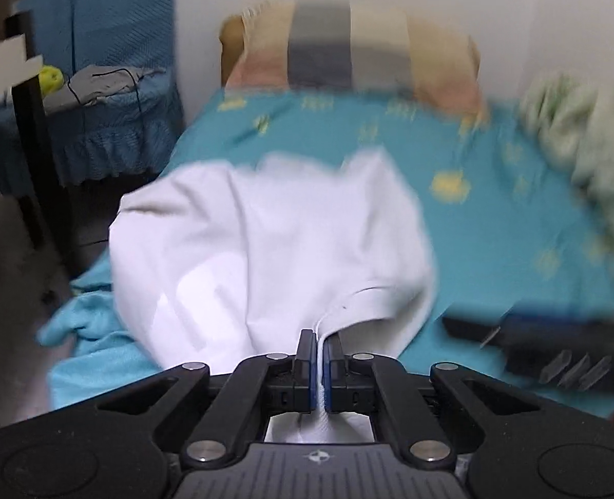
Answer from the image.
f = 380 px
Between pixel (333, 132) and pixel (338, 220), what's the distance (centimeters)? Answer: About 45.8 cm
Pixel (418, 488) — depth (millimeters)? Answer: About 49 mm
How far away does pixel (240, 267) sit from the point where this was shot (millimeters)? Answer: About 250 mm
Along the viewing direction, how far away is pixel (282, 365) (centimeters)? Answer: About 10.8 cm
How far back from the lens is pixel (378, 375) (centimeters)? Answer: About 9.4 cm
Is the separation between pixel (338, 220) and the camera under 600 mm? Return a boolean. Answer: True
